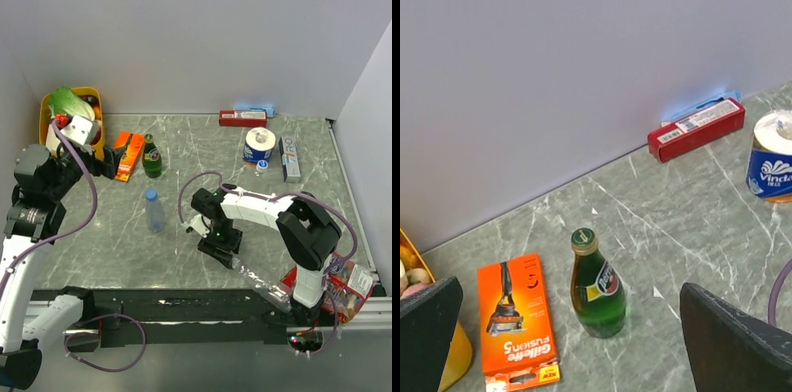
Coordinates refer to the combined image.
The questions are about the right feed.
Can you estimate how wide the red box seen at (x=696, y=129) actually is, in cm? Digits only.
6.2
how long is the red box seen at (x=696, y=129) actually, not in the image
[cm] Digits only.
19.2
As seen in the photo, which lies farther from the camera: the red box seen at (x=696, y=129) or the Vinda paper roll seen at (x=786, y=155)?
red box
